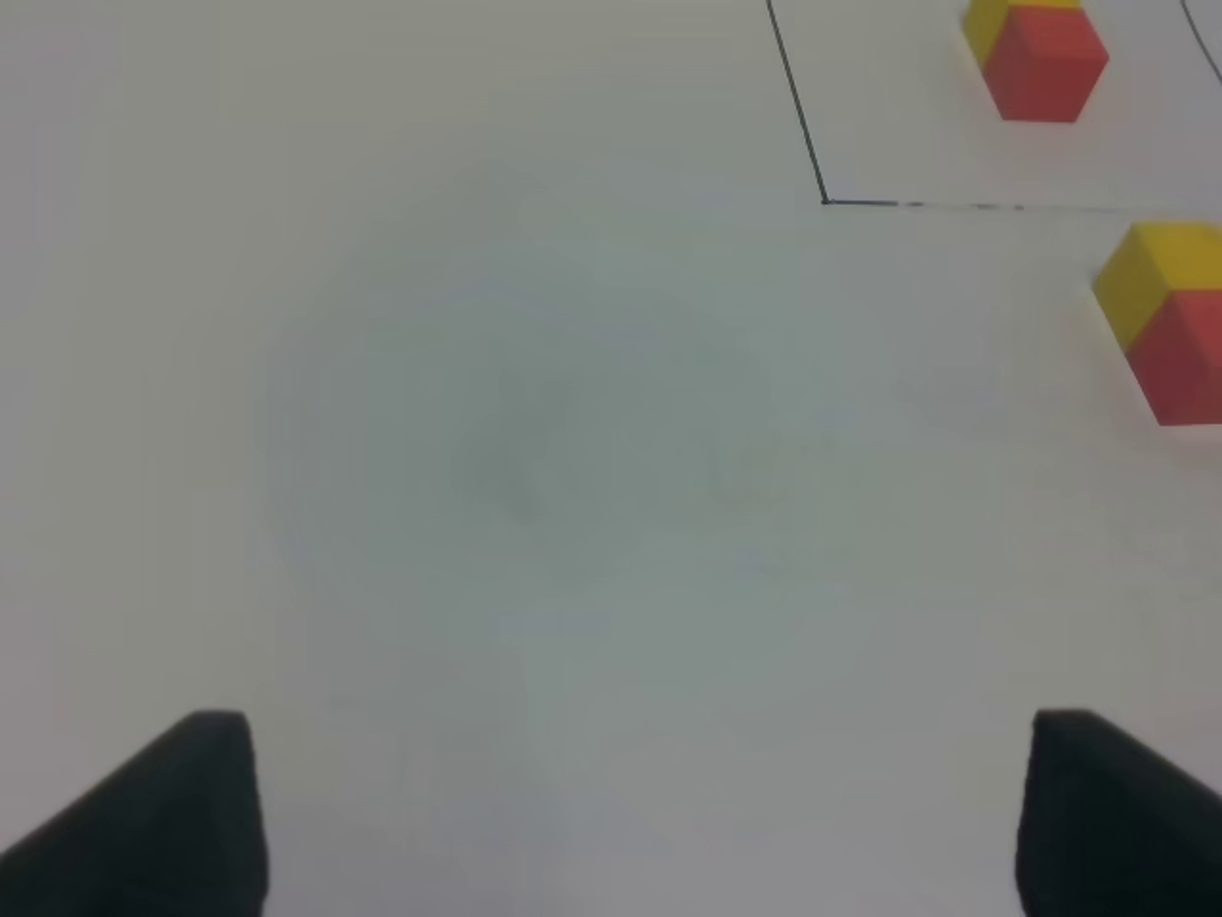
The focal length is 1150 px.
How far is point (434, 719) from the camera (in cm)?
36.5
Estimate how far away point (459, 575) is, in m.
0.397
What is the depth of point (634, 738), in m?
0.369
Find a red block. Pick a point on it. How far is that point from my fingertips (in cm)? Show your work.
Where the fingertips would meet: pixel (653, 748), depth ≈ 12.4 cm
Red block: pixel (1045, 65), depth ≈ 56.9 cm
Ahead = object depth - fingertip depth = 56.9 - 12.4 = 44.5 cm
Right of the fingertips ≈ 20.3 cm
Down from the fingertips ≈ -22.5 cm
Straight-line distance = √(ahead² + right² + down²) = √(44.5² + 20.3² + (-22.5)²) = 53.8 cm
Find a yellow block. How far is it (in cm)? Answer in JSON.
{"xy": [1159, 258], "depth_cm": 48.4}
